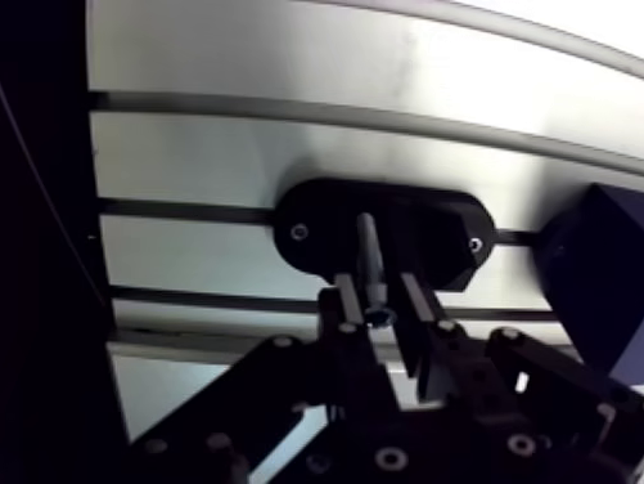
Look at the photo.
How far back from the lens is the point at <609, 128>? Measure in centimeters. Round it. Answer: 21 cm, roughly.
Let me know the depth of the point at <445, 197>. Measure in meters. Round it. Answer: It's roughly 0.22 m from the lens.
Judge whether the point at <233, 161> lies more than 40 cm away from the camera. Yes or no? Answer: no
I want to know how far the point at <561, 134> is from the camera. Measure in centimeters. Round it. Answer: 21 cm, roughly.
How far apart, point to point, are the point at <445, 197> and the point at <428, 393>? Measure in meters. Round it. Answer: It's about 0.10 m.
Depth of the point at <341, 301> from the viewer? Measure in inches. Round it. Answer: Around 6 in.
